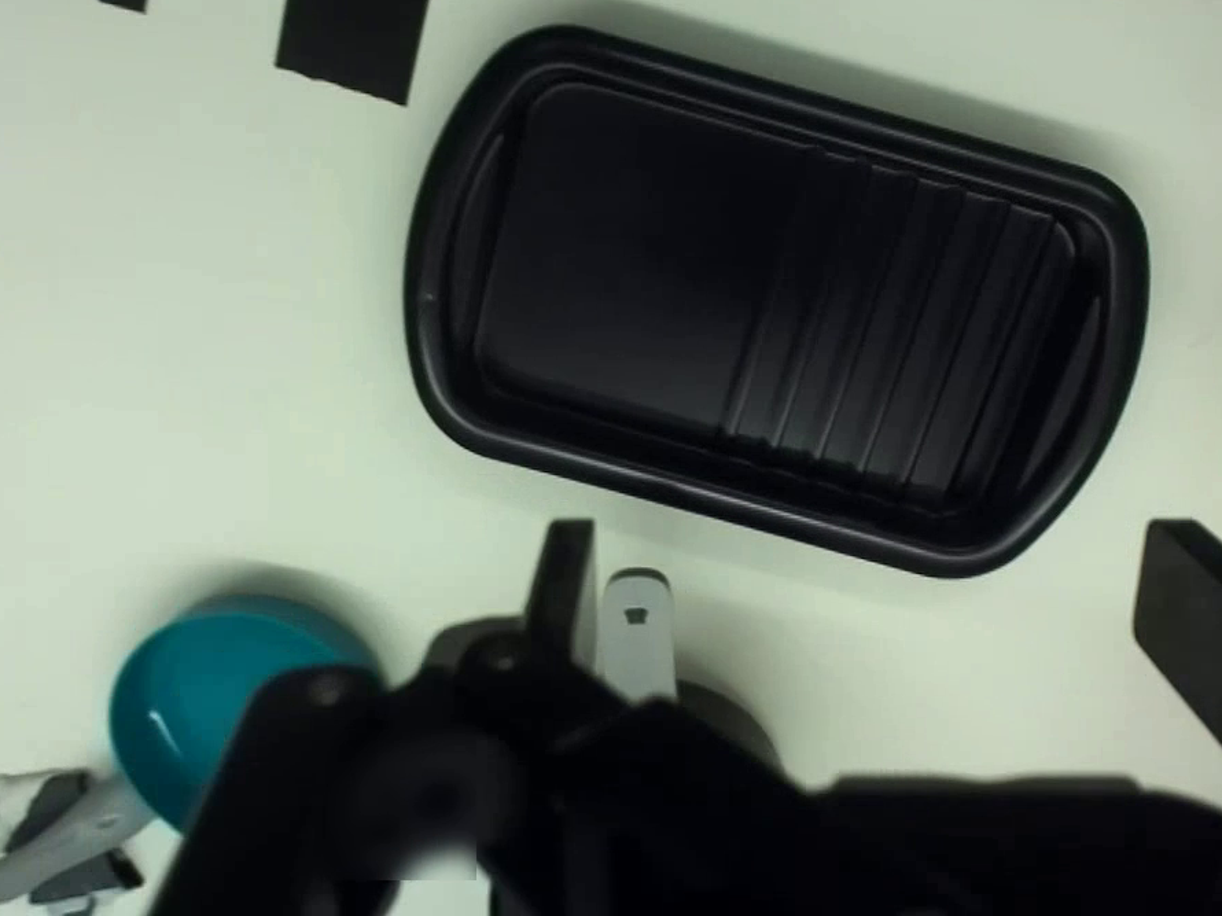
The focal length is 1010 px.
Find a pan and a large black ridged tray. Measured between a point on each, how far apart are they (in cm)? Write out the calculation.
Pan: at (209, 702), depth: about 43.7 cm
Large black ridged tray: at (773, 297), depth: about 37.3 cm
Difference across the image: about 29.1 cm
Depth difference = 43.7 - 37.3 = 6.4 cm
Total distance = sqrt(difference across the image^2 + depth difference^2) = sqrt(29.1^2 + 6.4^2) = 29.8 cm
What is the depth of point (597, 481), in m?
0.375
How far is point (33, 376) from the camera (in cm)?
40.2
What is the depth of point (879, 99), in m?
0.357
